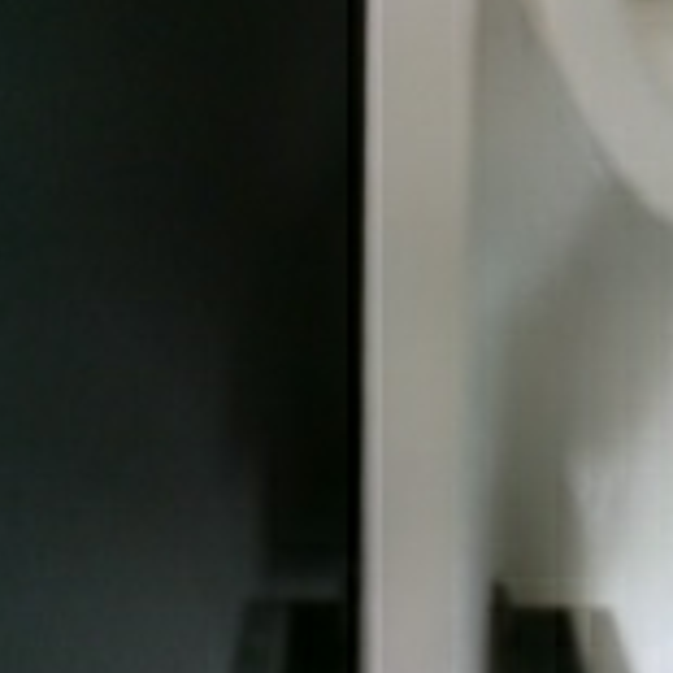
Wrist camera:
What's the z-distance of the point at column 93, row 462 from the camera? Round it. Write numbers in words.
ten centimetres
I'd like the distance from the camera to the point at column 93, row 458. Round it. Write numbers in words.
ten centimetres
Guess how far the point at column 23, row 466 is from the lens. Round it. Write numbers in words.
ten centimetres
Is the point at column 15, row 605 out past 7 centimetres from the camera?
yes
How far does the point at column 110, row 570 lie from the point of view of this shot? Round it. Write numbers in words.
ten centimetres
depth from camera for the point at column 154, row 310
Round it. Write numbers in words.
nine centimetres
